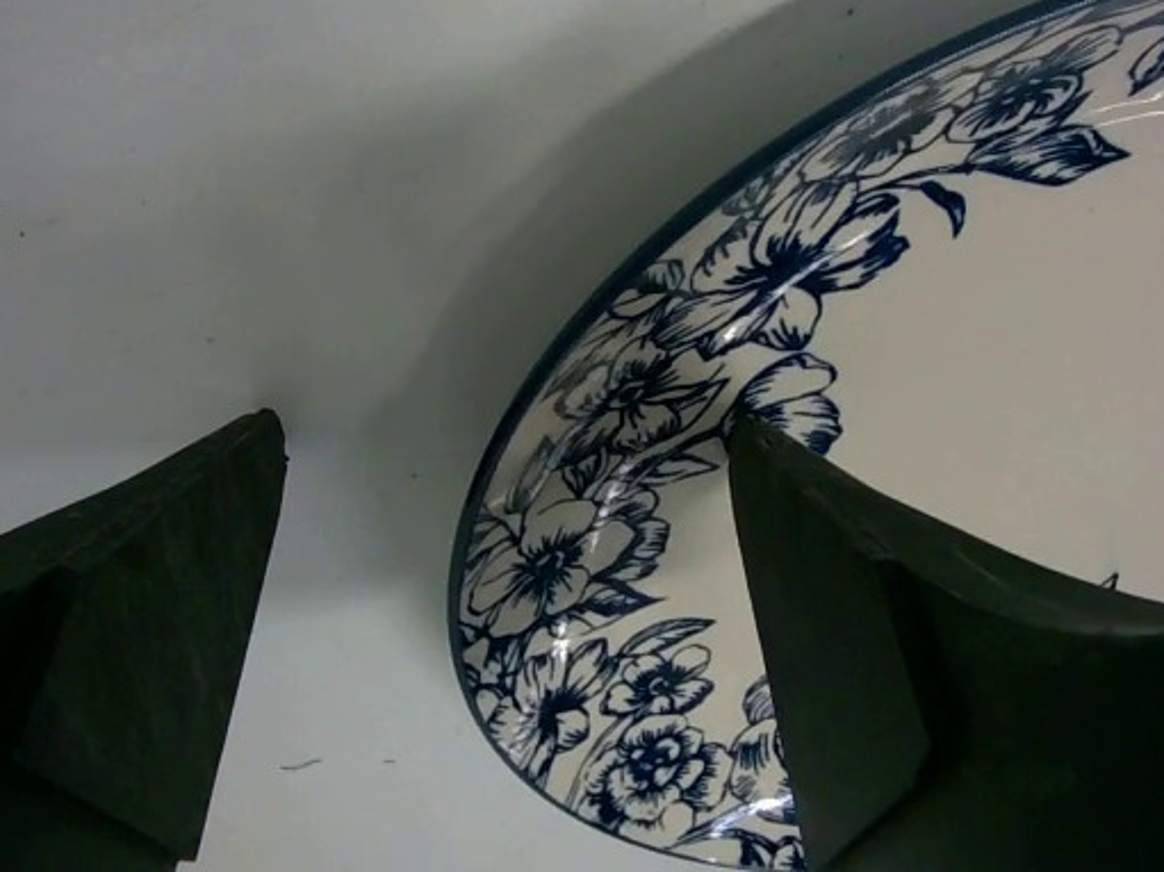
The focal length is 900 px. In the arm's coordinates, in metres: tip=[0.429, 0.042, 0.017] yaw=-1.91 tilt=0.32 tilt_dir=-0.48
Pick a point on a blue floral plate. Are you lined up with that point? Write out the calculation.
Blue floral plate: pixel (985, 281)
Where the gripper would land: (505, 437)
Gap right in the image ≈ 0.075 m
Gap up in the image ≈ 0.027 m
Image right, in the arm's axes = (cos(yaw), sin(yaw)) = (cos(-1.91), sin(-1.91)) = (-0.333, -0.943)
Image up, in the arm's axes = (-sin(yaw), cos(yaw)) = (0.943, -0.333)
Move = gap right × image right + gap up × image up = 0.075 × (-0.333, -0.943) + 0.027 × (0.943, -0.333) = (0.000, -0.080) m
New position = tip + move = (0.429, 0.042) + (0.000, -0.080) = (0.429, -0.038) m
Distance to move = √(0.000² + (-0.080)²) = 0.080 m
Lined up (within 0.02 m)? 0.080 ≥ 0.02, so no
